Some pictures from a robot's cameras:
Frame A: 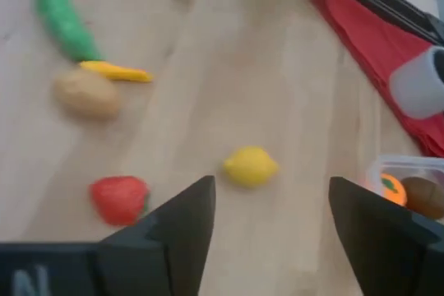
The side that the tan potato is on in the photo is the left.
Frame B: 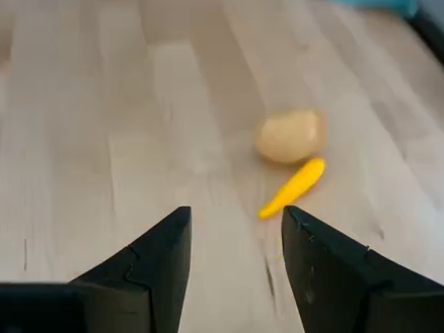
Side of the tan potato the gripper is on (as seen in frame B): left
